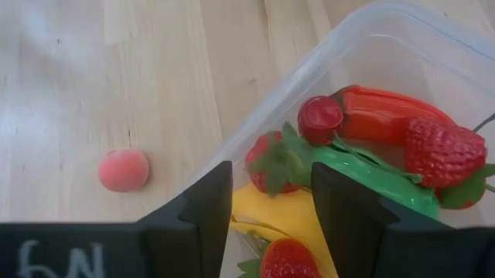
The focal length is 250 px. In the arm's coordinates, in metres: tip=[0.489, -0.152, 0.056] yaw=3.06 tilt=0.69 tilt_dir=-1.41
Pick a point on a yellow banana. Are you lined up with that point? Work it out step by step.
Yellow banana: pixel (282, 216)
Spot straight below the gripper: (273, 184)
Gap right in the image ≈ 0.003 m
Gap up in the image ≈ -0.015 m
Image right, in the arm's axes = (cos(yaw), sin(yaw)) = (cos(3.06), sin(3.06)) = (-0.997, 0.082)
Image up, in the arm's axes = (-sin(yaw), cos(yaw)) = (-0.082, -0.997)
Move = gap right × image right + gap up × image up = 0.003 × (-0.997, 0.082) + (-0.015) × (-0.082, -0.997) = (-0.002, 0.015) m
New position = tip + move = (0.489, -0.152) + (-0.002, 0.015) = (0.487, -0.137) m
Length of the move = √((-0.002)² + 0.015²) = 0.015 m
Lined up (within 0.02 m)? 0.015 < 0.02, so yes
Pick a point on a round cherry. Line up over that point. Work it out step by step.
Round cherry: pixel (320, 120)
Spot straight below the gripper: (273, 184)
Gap right in the image ≈ 0.025 m
Gap up in the image ≈ 0.033 m
Image right, in the arm's axes = (cos(yaw), sin(yaw)) = (cos(3.06), sin(3.06)) = (-0.997, 0.082)
Image up, in the arm's axes = (-sin(yaw), cos(yaw)) = (-0.082, -0.997)
Move = gap right × image right + gap up × image up = 0.025 × (-0.997, 0.082) + 0.033 × (-0.082, -0.997) = (-0.028, -0.031) m
New position = tip + move = (0.489, -0.152) + (-0.028, -0.031) = (0.461, -0.183) m
Length of the move = √((-0.028)² + (-0.031)²) = 0.042 m
Lined up before moving (within 0.02 m)? 0.042 ≥ 0.02, so no
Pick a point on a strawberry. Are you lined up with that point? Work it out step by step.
Strawberry: pixel (443, 150)
Spot straight below the gripper: (273, 184)
Gap right in the image ≈ 0.077 m
Gap up in the image ≈ 0.012 m
Image right, in the arm's axes = (cos(yaw), sin(yaw)) = (cos(3.06), sin(3.06)) = (-0.997, 0.082)
Image up, in the arm's axes = (-sin(yaw), cos(yaw)) = (-0.082, -0.997)
Move = gap right × image right + gap up × image up = 0.077 × (-0.997, 0.082) + 0.012 × (-0.082, -0.997) = (-0.078, -0.006) m
New position = tip + move = (0.489, -0.152) + (-0.078, -0.006) = (0.411, -0.158) m
Length of the move = √((-0.078)² + (-0.006)²) = 0.078 m
Lined up (within 0.02 m)? 0.078 ≥ 0.02, so no
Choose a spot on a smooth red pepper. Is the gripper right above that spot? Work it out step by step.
Smooth red pepper: pixel (387, 112)
Spot straight below the gripper: (273, 184)
Gap right in the image ≈ 0.061 m
Gap up in the image ≈ 0.037 m
Image right, in the arm's axes = (cos(yaw), sin(yaw)) = (cos(3.06), sin(3.06)) = (-0.997, 0.082)
Image up, in the arm's axes = (-sin(yaw), cos(yaw)) = (-0.082, -0.997)
Move = gap right × image right + gap up × image up = 0.061 × (-0.997, 0.082) + 0.037 × (-0.082, -0.997) = (-0.064, -0.032) m
New position = tip + move = (0.489, -0.152) + (-0.064, -0.032) = (0.425, -0.184) m
Length of the move = √((-0.064)² + (-0.032)²) = 0.072 m
Lined up (within 0.02 m)? 0.072 ≥ 0.02, so no
